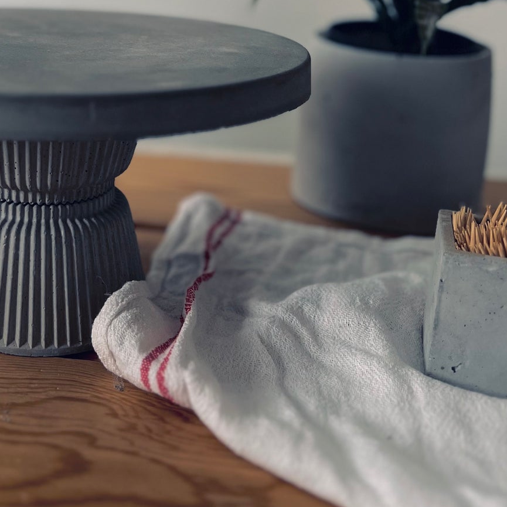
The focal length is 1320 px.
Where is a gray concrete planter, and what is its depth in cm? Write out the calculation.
Pixel: (393, 130)
Opposite edges: (327, 215), (465, 37)
Span in pixels = sqrt((465 - 327)**2 + (215 - 37)**2) = 225 px
Real span ~ 13.0 cm
Depth = focal length * real span / span in pixels = 1320 * 13.0 / 225 = 76.3 cm
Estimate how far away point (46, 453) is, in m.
0.559
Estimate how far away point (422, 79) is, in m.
0.745
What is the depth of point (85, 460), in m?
0.557
